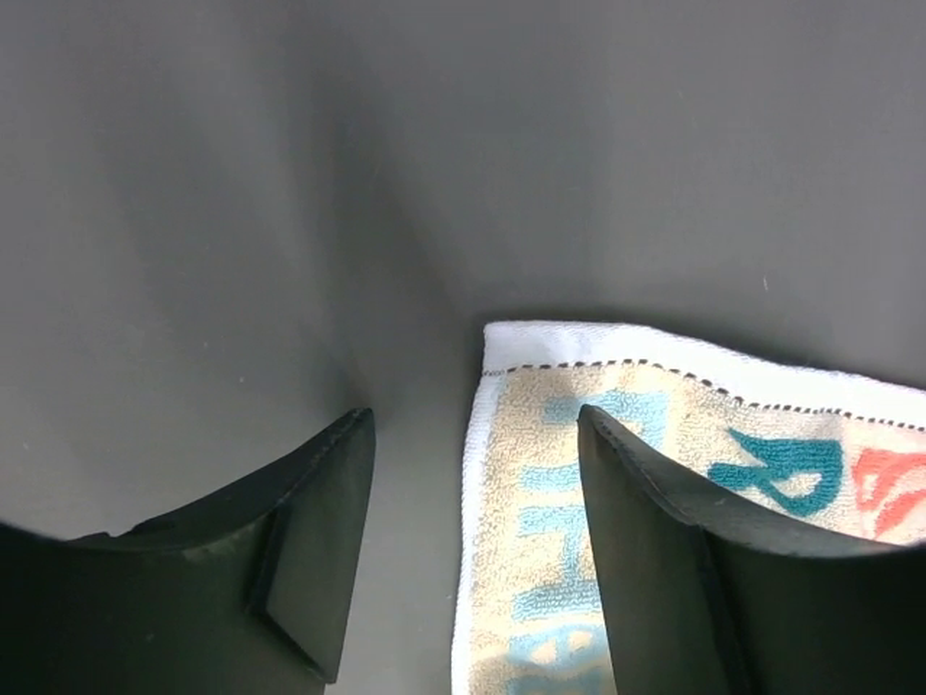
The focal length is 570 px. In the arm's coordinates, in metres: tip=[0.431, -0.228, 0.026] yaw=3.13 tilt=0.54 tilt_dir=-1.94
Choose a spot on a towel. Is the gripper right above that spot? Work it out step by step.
Towel: at (825, 448)
Spot straight below the gripper: (470, 412)
Offset right in the image: about 0.111 m
Offset up in the image: about -0.023 m
Image right, in the arm's axes = (cos(yaw), sin(yaw)) = (cos(3.13), sin(3.13)) = (-1.000, 0.012)
Image up, in the arm's axes = (-sin(yaw), cos(yaw)) = (-0.012, -1.000)
Move = offset right * image right + offset up * image up = 0.111 * (-1.000, 0.012) + (-0.023) * (-0.012, -1.000) = (-0.111, 0.024) m
Target = tip + move = (0.431, -0.228) + (-0.111, 0.024) = (0.320, -0.204) m
Distance to move = sqrt((-0.111)^2 + 0.024^2) = 0.114 m
Lined up (within 0.02 m)? 0.114 >= 0.02, so no
